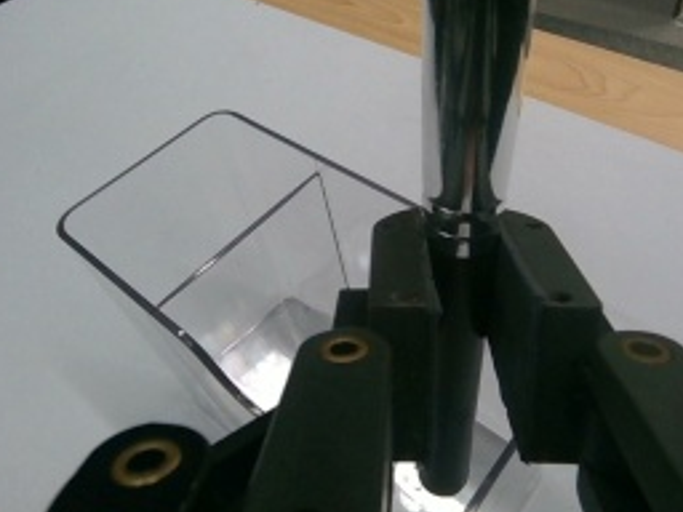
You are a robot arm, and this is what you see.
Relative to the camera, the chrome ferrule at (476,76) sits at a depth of 7.8 centimetres.
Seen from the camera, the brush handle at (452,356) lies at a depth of 10.7 centimetres.
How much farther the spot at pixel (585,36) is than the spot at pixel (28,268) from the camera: 106.9 centimetres.
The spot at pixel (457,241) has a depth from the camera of 9.4 centimetres.
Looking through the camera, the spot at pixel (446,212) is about 9.3 centimetres away.
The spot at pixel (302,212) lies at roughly 17.0 centimetres from the camera.
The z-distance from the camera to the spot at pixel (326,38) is 39.5 centimetres.
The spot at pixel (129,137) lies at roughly 35.6 centimetres from the camera.
